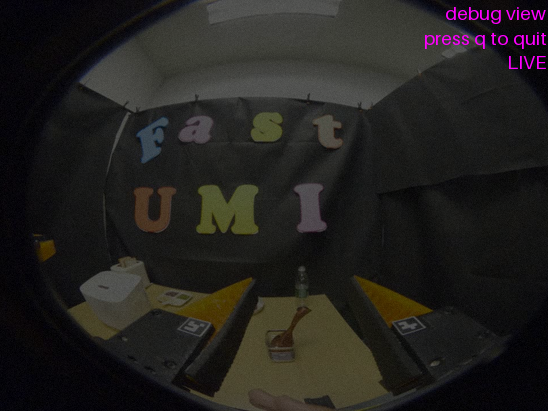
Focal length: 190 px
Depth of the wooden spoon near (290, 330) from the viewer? 15.2 in
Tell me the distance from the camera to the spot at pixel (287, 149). 40.7 in
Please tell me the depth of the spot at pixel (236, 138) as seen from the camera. 39.8 in
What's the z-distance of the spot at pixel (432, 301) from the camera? 19.2 in
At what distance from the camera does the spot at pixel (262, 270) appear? 36.8 in
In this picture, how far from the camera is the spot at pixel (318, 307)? 27.0 in
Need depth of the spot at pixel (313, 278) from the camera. 37.1 in
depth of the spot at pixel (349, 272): 37.2 in
